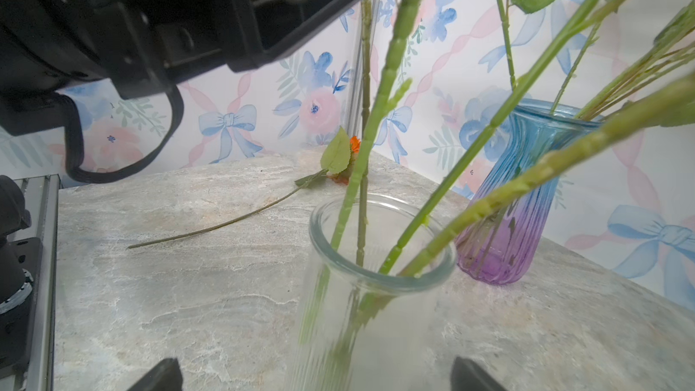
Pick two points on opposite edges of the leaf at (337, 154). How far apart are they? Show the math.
True size ≈ 7.7 cm
Edge pixels: (329, 171), (348, 136)
Apparent size = √((348 - 329)² + (171 - 136)²) = 40 px
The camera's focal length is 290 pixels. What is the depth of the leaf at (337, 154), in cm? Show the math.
Depth = focal length · true size / apparent size = 290 · 7.7 / 40 = 55.8 cm
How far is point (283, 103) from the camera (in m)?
0.750
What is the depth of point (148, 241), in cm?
41.6
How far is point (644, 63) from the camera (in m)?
0.301
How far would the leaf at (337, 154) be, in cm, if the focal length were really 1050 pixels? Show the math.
Depth = focal length · true size / apparent size = 1050 · 7.7 / 40 = 202.1 cm
